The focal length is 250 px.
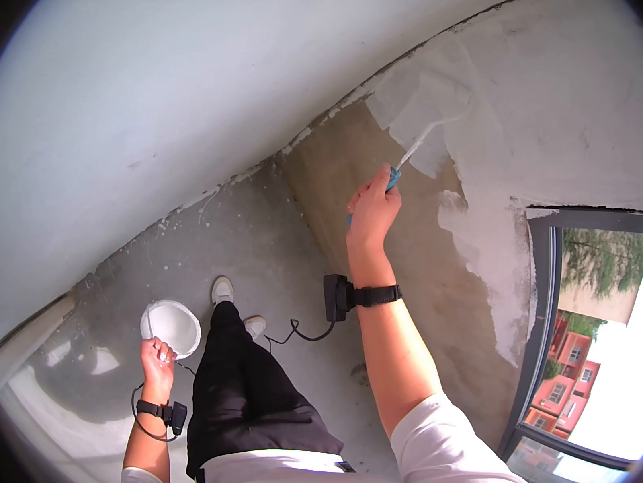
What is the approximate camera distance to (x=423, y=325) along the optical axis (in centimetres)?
74.8

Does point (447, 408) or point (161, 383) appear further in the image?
point (161, 383)

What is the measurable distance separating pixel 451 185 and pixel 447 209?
0.058 meters

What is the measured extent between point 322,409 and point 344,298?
1351 millimetres

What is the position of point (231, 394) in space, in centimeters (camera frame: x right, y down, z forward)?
(-25.6, 42.4, 56.0)

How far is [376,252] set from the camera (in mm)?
327

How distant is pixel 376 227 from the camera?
1.092ft

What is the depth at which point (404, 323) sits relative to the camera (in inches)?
12.15

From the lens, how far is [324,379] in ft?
4.135

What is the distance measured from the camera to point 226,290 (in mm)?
1012

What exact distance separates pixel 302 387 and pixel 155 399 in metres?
1.096

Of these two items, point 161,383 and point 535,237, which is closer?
point 535,237

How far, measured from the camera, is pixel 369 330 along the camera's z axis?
31.4 centimetres

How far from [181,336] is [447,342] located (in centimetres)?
83.1

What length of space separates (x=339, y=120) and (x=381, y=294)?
1.584 feet

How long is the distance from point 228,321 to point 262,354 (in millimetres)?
263

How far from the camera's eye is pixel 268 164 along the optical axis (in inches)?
42.08

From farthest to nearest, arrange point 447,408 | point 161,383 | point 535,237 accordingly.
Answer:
point 161,383, point 535,237, point 447,408

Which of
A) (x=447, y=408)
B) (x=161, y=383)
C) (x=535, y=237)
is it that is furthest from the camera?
(x=161, y=383)

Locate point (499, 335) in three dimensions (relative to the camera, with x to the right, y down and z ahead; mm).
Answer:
(438, 236, 464)

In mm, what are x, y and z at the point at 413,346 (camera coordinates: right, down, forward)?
(121, 140, 290)

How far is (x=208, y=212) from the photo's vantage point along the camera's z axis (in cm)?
99.8
